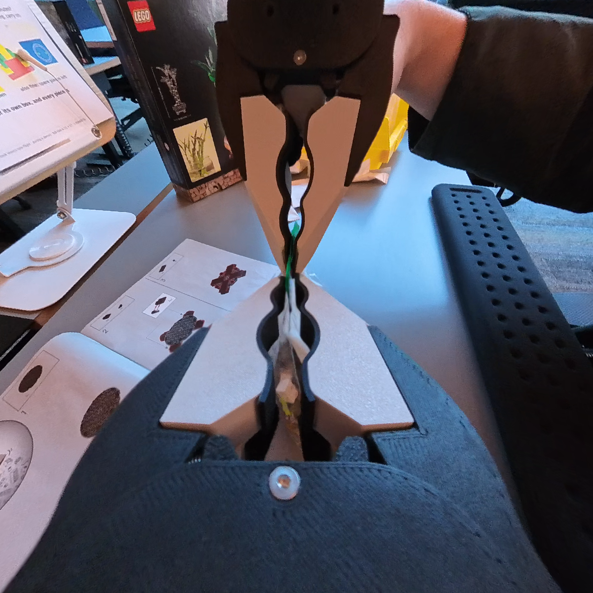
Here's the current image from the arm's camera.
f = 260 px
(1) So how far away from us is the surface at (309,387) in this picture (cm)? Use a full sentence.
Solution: The camera is separated from the surface at (309,387) by 7.3 centimetres.
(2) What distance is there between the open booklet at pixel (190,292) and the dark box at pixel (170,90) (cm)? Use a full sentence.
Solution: The distance from the open booklet at pixel (190,292) to the dark box at pixel (170,90) is 30.1 centimetres.
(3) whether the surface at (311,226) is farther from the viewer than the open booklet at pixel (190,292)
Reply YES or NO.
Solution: NO
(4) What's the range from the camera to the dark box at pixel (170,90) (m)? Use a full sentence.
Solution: The distance between the lens and the dark box at pixel (170,90) is 0.384 metres.
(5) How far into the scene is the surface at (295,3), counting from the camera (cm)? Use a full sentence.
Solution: From the lens, the surface at (295,3) is about 12.2 centimetres away.
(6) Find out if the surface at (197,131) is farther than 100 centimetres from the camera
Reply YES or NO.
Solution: NO
